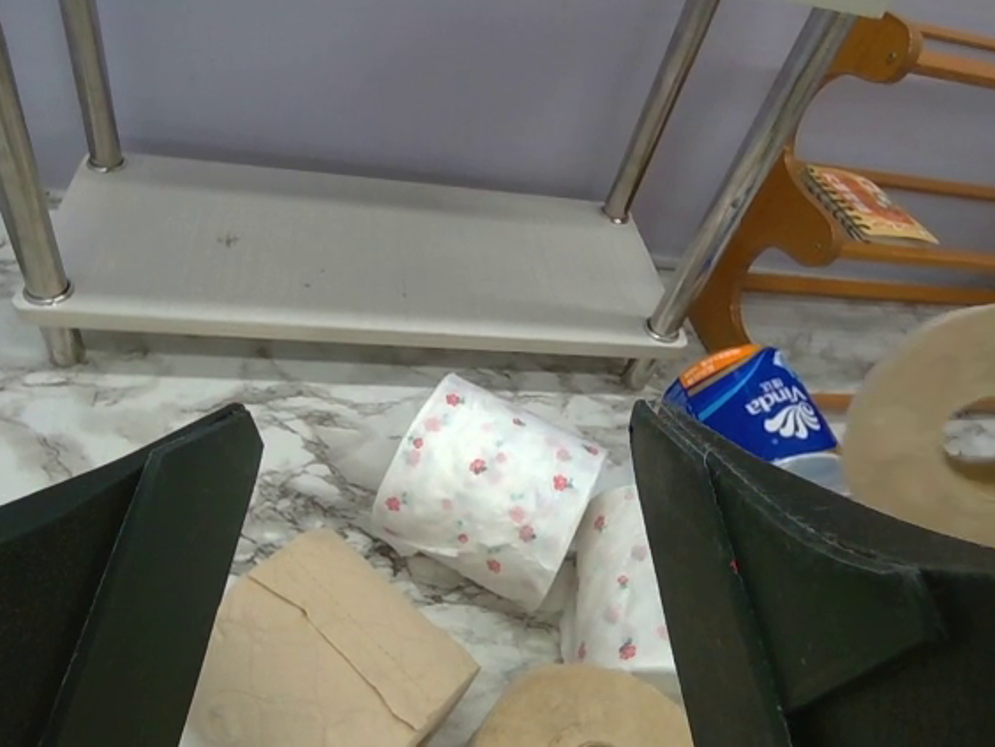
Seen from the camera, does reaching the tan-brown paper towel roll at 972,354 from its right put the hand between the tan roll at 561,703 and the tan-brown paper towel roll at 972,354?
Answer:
No
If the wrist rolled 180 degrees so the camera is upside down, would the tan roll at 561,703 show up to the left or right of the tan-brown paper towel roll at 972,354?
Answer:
Right
